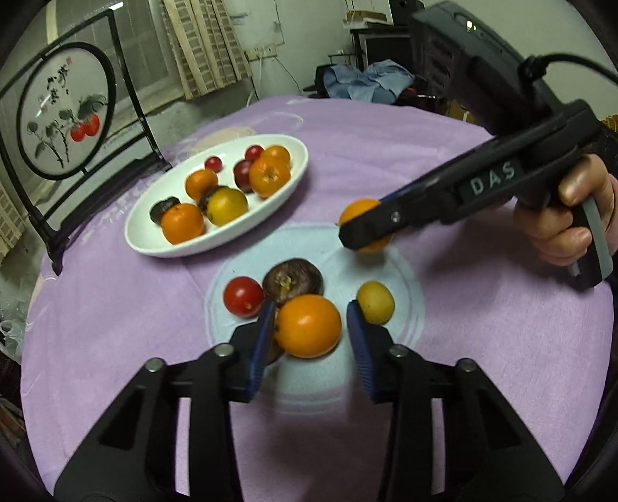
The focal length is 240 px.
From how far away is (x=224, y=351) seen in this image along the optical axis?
77 mm

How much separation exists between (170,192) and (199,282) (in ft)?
0.670

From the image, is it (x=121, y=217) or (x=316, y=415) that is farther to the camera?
(x=121, y=217)

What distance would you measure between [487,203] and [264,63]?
1411 millimetres

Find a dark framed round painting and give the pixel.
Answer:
(65, 111)

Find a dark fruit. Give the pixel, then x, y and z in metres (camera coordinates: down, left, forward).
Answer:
[294,279], at (0.023, 0.010, 0.158)

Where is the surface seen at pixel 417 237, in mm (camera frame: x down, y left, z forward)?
(-7, -92, 187)

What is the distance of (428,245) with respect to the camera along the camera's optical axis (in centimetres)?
17.9

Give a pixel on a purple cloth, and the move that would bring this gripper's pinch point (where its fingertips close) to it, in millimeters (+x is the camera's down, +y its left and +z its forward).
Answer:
(483, 347), offset (30, -110, -21)

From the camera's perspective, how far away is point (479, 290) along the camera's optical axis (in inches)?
5.41

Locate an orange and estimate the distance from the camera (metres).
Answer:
[308, 326], 0.119 metres

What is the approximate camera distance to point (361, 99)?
95.3 centimetres

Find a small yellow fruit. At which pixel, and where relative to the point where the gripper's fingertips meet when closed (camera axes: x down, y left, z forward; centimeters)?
(375, 302), offset (-0.2, -3.9, 0.2)

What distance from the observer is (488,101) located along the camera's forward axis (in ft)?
0.274

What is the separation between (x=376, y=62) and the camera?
45.27 inches

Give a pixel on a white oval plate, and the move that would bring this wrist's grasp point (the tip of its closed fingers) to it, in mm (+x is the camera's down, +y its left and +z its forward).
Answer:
(146,236), offset (-46, 201, 115)

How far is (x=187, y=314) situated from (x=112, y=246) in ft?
0.750

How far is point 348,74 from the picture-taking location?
101.6 cm

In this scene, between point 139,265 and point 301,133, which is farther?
point 301,133

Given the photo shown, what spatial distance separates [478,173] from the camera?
0.067 meters

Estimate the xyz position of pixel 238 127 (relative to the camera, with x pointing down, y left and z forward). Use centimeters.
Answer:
(-27.3, 16.3, 48.5)

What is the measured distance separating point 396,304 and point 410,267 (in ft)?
0.114

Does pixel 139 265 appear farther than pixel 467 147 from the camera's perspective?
No
